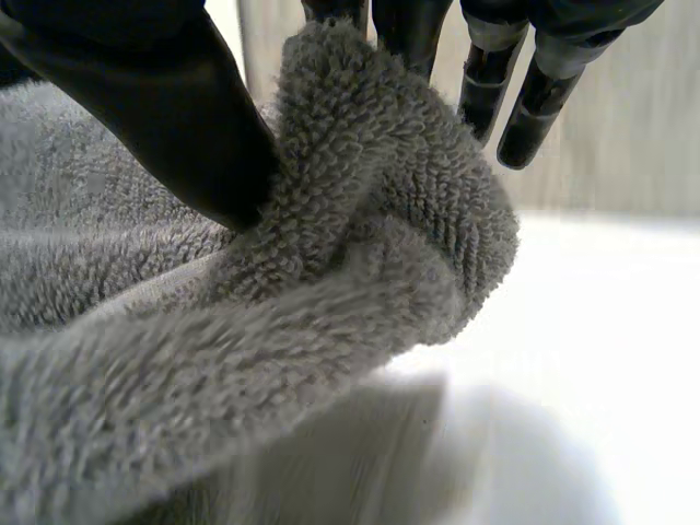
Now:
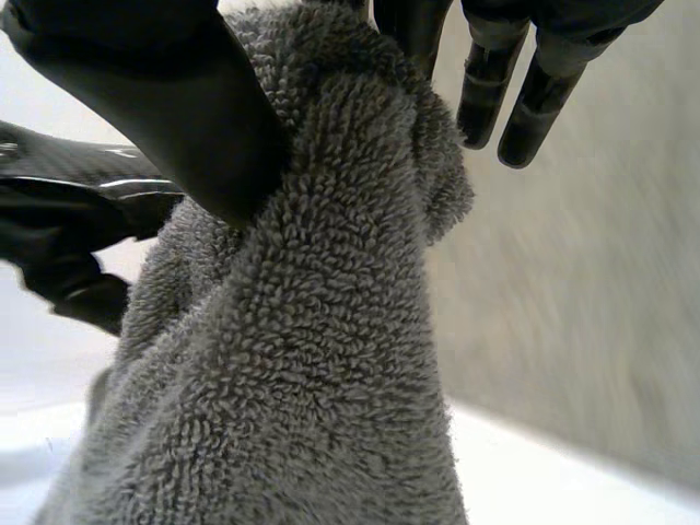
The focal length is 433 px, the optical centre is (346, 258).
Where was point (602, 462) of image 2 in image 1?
[537, 206]
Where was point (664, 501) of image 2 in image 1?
[590, 219]
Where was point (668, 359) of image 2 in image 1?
[593, 88]
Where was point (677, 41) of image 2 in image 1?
out of view
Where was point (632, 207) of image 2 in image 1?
out of view
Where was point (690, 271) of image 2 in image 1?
out of view
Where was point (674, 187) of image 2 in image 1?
out of view
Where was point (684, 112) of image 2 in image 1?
out of view
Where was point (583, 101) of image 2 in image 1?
out of view
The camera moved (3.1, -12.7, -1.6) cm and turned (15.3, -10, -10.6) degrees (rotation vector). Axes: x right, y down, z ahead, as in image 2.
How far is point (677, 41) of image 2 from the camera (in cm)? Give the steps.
Same point in image 1: out of view, so can't triangulate
Depth ≈ 50.8 cm
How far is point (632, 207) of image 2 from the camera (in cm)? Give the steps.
Same point in image 1: out of view, so can't triangulate
Depth ≈ 54.3 cm
